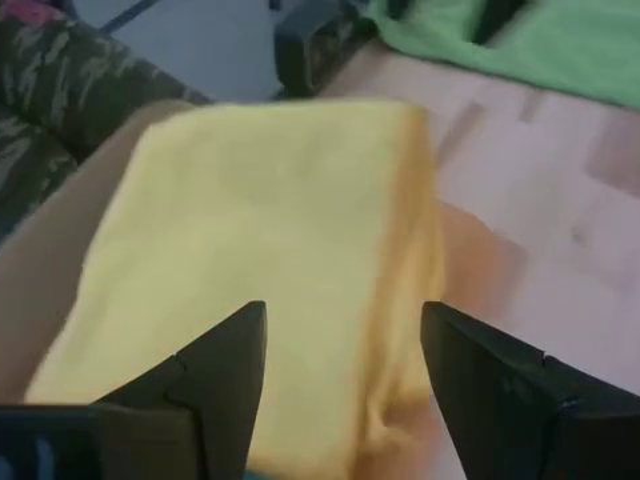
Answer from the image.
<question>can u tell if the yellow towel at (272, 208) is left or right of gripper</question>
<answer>Left</answer>
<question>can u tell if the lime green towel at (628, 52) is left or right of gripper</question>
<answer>Right</answer>
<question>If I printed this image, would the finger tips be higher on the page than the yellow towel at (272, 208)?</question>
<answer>No</answer>
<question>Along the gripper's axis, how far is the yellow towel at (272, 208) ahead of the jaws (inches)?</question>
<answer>3.3 inches</answer>
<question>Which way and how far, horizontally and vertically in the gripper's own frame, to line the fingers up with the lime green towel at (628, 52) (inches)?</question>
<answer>Right: 9.5 inches, up: 3.0 inches</answer>
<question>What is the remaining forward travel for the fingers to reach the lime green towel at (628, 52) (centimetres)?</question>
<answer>26.6 centimetres</answer>
